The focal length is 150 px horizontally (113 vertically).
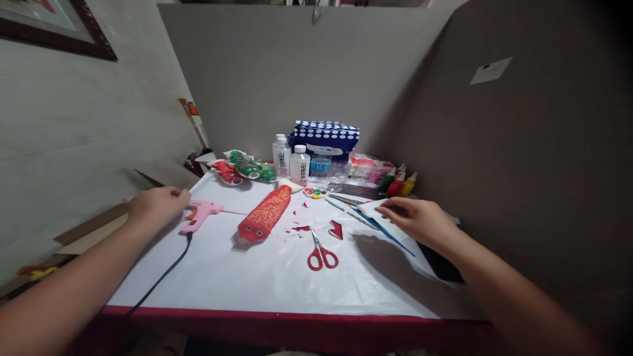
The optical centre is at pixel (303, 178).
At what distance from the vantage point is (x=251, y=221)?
301 mm

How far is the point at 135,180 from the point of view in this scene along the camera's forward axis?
1.496 m

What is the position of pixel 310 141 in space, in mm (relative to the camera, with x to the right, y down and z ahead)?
(22, -163, 507)

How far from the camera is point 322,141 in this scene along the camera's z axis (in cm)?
50.1

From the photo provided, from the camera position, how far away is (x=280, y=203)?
37.1 cm

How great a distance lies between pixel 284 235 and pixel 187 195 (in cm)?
25.4

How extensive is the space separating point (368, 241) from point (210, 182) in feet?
1.807

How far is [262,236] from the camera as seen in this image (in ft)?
0.997

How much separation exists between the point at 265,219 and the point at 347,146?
384 mm

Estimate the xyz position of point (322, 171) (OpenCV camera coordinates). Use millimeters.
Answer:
(65, -35, 536)

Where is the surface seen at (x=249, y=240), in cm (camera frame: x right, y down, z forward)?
(-10.1, 15.3, 28.8)

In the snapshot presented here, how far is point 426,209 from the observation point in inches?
9.06

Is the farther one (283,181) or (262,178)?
(262,178)

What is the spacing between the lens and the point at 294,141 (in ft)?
1.944

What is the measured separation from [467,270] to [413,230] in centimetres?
7.4

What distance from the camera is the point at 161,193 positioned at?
313mm

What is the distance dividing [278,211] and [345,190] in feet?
0.927

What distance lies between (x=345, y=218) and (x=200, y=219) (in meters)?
0.354

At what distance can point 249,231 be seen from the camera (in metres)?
0.289
